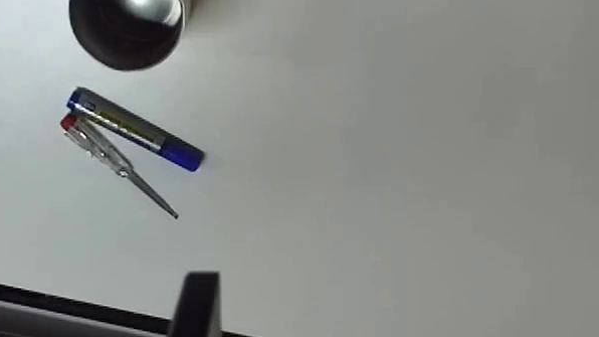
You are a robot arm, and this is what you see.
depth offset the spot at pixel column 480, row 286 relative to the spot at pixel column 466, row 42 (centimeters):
10.2
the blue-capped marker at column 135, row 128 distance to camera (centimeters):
67.0
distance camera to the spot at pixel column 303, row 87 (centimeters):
67.9
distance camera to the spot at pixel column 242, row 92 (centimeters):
67.6
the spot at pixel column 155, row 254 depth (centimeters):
73.2
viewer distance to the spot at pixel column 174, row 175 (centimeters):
70.2
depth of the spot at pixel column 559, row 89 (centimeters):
70.3
